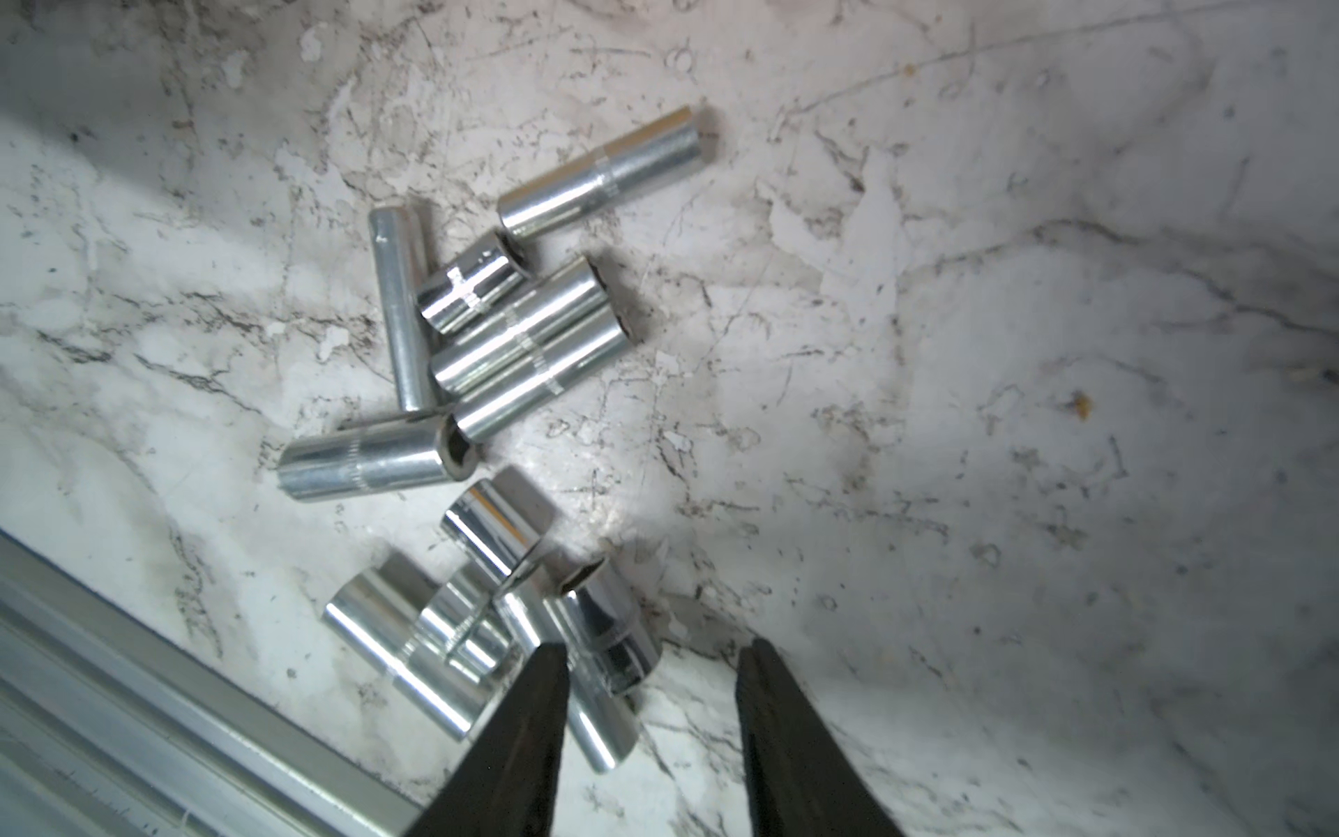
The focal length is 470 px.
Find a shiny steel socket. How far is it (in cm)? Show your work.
Position in the image: (653, 155)
Endpoints: (502, 225), (699, 134)
Span in pixels = sqrt((699 - 502)**2 + (225 - 134)**2) = 217 px
True span ~ 4.9 cm
Distance = focal length * true span / span in pixels = 470 * 4.9 / 217 = 10.6 cm
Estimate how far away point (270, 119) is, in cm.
13.1
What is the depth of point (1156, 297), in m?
0.096
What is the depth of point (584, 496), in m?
0.124
